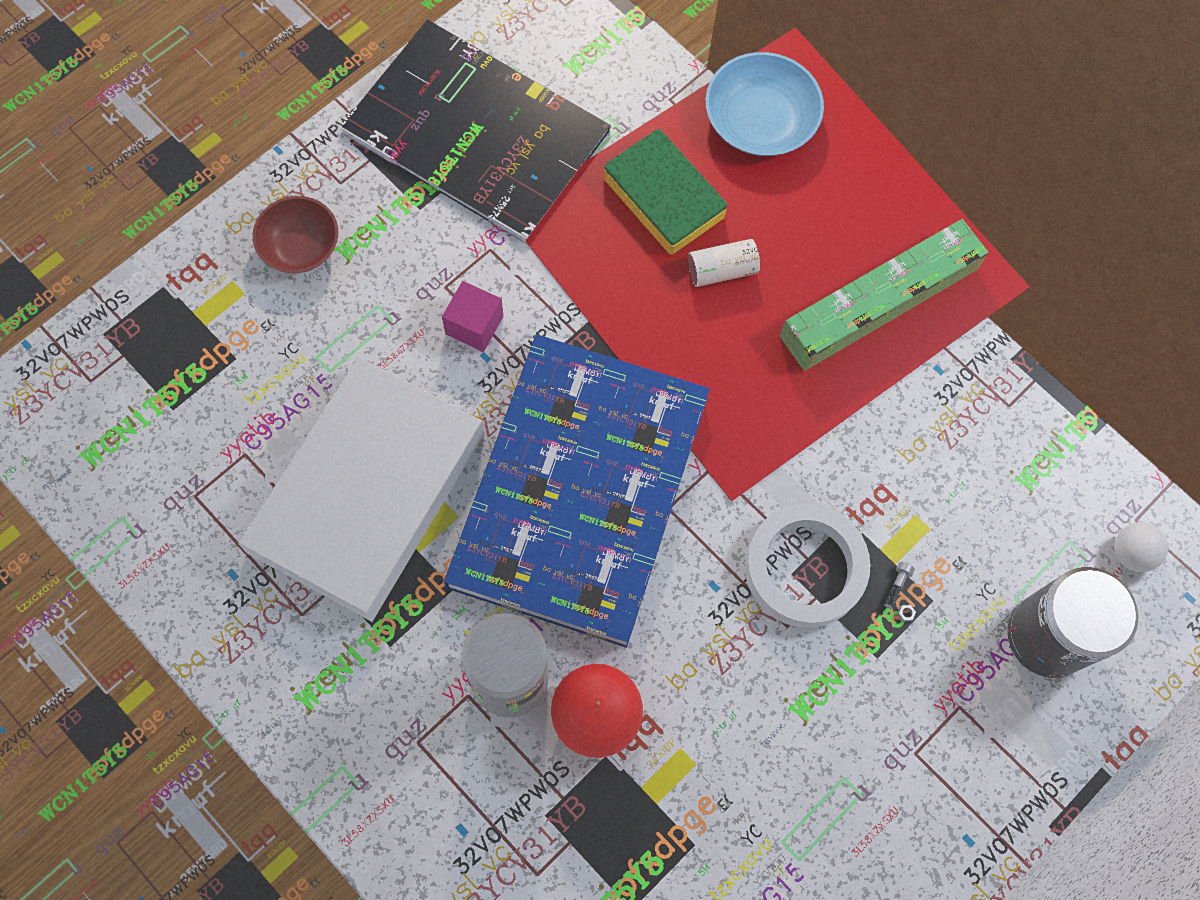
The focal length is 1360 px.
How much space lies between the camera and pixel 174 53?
208.7cm

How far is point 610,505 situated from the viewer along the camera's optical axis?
3.902 feet

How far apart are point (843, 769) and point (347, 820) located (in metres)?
0.418

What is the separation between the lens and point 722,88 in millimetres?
1340

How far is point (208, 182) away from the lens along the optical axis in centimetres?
201.9

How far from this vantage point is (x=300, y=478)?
3.874 ft

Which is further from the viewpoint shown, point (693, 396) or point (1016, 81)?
point (1016, 81)

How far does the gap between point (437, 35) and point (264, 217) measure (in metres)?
0.261

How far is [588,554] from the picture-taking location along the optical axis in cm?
117.5

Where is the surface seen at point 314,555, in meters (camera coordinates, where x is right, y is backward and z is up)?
(-0.243, -1.160, -0.090)

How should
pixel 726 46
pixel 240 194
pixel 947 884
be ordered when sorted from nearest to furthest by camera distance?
1. pixel 947 884
2. pixel 240 194
3. pixel 726 46

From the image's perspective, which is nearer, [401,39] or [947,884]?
[947,884]

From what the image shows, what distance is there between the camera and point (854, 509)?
4.014 ft

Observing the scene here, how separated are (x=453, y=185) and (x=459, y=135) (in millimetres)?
55

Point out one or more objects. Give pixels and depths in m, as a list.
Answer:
- battery [724, 262]: 1.260 m
- bolt [899, 582]: 1.192 m

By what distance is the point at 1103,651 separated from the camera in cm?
107.7

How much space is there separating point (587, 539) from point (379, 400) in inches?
8.76

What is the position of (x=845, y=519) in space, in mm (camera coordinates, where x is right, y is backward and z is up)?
(216, -1195, -61)
